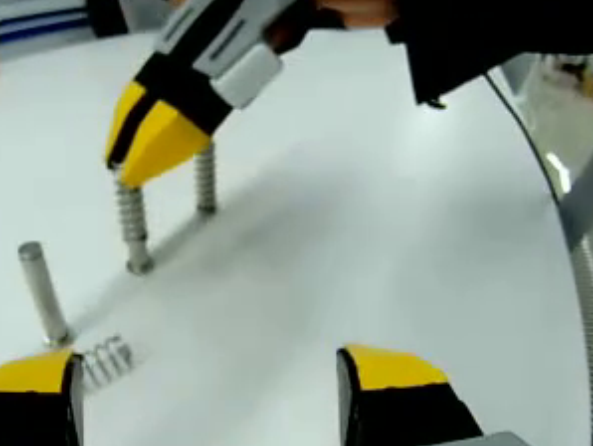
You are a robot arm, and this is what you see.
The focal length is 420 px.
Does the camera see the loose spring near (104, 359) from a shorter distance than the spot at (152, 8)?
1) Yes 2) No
1) Yes
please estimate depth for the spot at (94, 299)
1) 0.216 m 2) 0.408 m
1) 0.216 m
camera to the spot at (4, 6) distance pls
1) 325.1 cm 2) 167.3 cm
2) 167.3 cm
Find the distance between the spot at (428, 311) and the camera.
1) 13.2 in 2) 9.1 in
2) 9.1 in
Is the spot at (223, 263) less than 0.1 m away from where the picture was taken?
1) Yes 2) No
2) No
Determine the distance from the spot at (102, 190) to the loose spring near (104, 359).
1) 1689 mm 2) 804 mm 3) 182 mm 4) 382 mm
3) 182 mm
